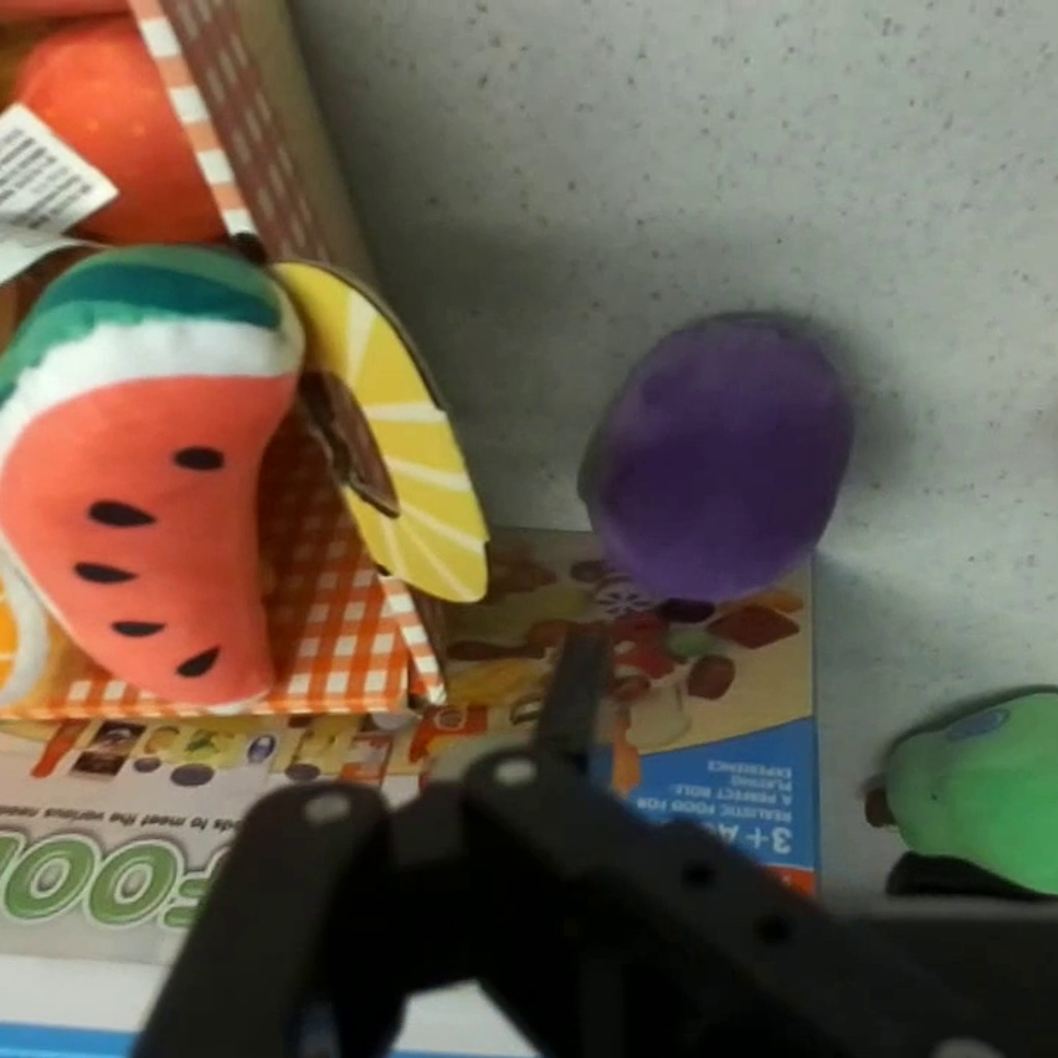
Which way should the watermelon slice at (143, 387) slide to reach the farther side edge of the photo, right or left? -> right
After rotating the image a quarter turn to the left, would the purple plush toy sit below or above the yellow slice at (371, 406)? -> above
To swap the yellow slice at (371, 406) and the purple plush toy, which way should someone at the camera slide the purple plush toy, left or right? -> left
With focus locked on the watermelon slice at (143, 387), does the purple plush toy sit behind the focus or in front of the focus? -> behind the focus
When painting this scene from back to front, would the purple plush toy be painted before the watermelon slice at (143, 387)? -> yes
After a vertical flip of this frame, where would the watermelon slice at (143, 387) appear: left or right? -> left
